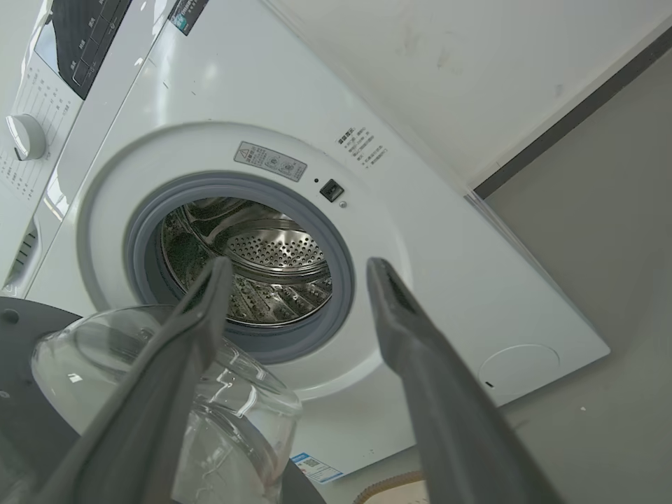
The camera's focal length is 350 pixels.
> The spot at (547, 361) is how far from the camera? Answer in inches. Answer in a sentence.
The distance between the lens and the spot at (547, 361) is 21.3 in.
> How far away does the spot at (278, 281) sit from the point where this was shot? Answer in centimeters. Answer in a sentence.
In this image, the depth of the spot at (278, 281) is roughly 89.8 cm.
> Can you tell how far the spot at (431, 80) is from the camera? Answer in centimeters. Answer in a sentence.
The z-distance from the camera to the spot at (431, 80) is 87.1 cm.
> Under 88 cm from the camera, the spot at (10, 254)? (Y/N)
Y
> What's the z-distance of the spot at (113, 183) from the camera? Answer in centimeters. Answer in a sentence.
In this image, the depth of the spot at (113, 183) is roughly 41.0 cm.
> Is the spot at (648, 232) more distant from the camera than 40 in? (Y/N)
N
